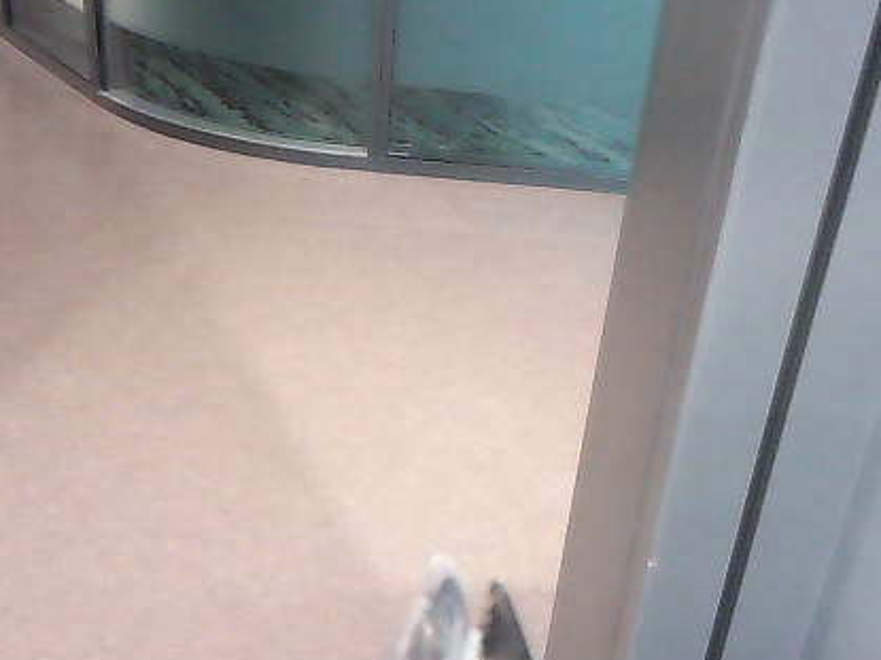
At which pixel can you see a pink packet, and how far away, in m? The camera can't see the pink packet from here.
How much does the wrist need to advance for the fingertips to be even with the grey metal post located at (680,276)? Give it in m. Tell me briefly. The grey metal post located at (680,276): 0.139 m.
